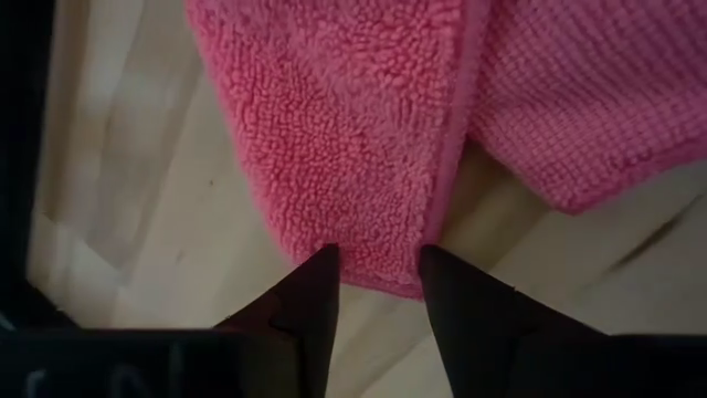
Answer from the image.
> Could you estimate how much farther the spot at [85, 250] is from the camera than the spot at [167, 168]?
Approx. 3.2 cm.
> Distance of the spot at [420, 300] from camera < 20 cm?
Yes.
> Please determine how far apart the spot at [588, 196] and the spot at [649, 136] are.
Approx. 1.6 cm.
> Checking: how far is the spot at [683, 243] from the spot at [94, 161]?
Approx. 18.5 cm.
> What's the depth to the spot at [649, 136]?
Approx. 7.3 cm.
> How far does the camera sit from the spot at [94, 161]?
Approx. 13.7 cm.
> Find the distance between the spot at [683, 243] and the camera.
Approx. 7.9 cm.
